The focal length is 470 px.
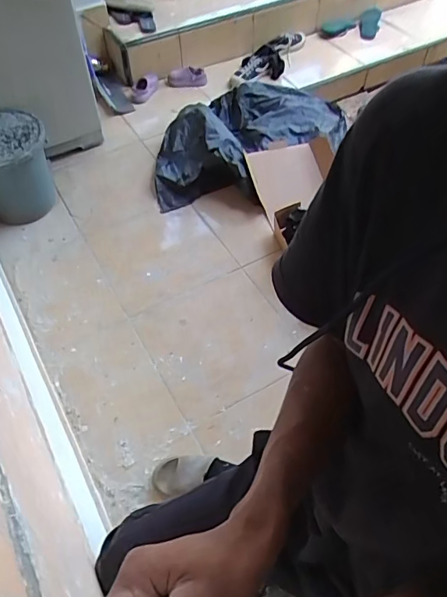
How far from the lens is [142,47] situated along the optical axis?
2125mm

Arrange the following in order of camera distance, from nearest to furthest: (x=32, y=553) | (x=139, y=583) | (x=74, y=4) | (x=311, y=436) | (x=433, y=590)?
(x=139, y=583) → (x=433, y=590) → (x=311, y=436) → (x=32, y=553) → (x=74, y=4)

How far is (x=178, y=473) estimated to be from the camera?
43.72 inches

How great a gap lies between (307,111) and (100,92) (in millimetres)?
894

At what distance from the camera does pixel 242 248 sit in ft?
5.267

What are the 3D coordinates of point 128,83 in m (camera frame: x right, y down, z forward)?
(-0.423, -0.955, 2.090)

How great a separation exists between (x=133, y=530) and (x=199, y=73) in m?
2.048

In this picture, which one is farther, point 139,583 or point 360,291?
point 360,291

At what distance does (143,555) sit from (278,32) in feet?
8.144

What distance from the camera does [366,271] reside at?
1.036 feet

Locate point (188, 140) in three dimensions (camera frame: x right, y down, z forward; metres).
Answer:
(-0.133, -0.605, 1.809)

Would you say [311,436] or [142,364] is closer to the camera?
[311,436]

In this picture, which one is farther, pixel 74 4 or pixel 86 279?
pixel 74 4

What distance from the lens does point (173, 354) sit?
1.359 m

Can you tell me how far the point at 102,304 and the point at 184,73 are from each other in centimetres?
124.5

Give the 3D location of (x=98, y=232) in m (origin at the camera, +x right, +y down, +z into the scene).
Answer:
(-0.435, -0.229, 1.639)

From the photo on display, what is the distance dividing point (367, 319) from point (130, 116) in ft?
6.491

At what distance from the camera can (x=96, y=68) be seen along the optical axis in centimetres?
216.9

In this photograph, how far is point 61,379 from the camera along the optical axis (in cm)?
130.7

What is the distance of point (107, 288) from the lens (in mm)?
1500

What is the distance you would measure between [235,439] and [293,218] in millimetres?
762

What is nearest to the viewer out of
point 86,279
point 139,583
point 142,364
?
point 139,583

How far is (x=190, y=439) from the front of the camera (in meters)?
1.207
